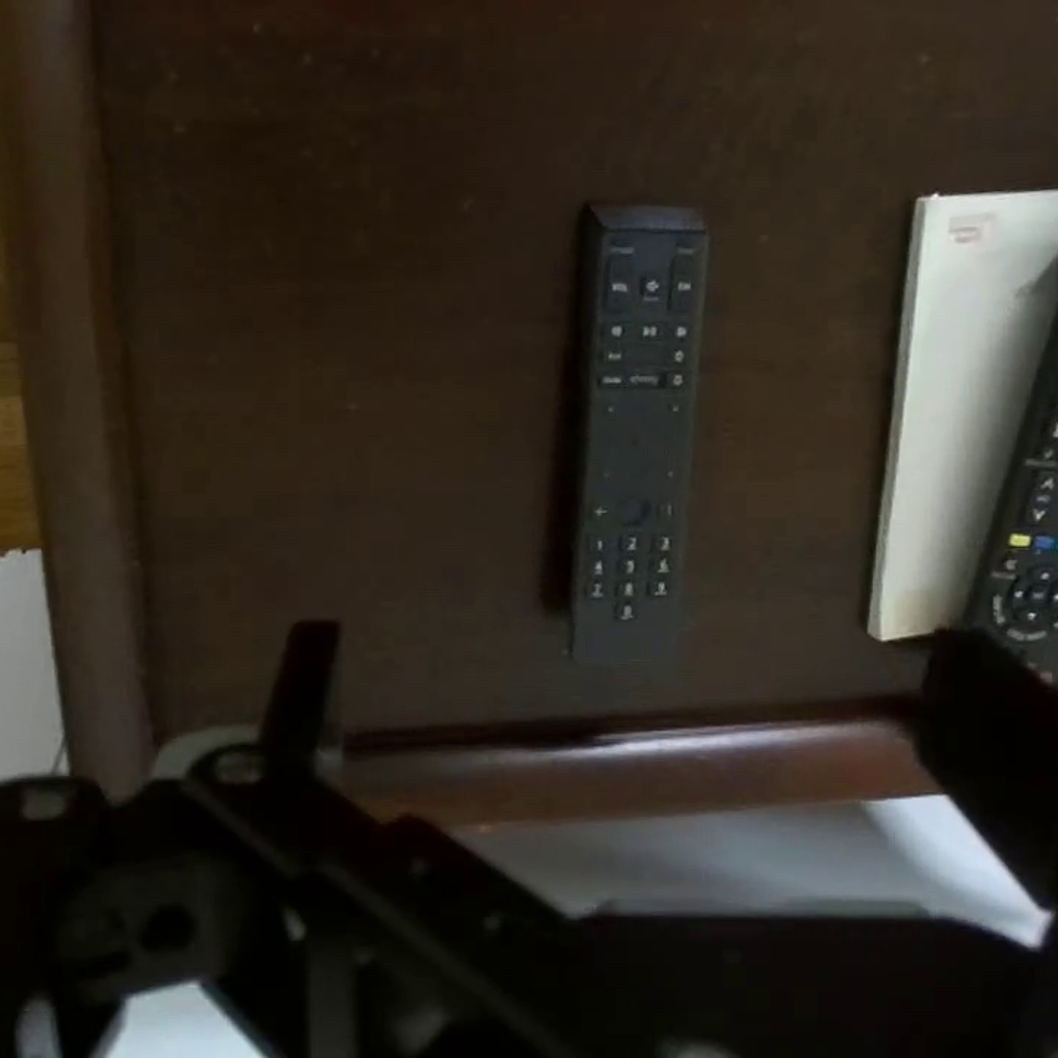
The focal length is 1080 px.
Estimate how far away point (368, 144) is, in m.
0.380
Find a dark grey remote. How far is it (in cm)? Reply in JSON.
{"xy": [642, 240], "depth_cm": 38.8}
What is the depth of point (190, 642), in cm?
43.5
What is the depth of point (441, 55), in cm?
37.3
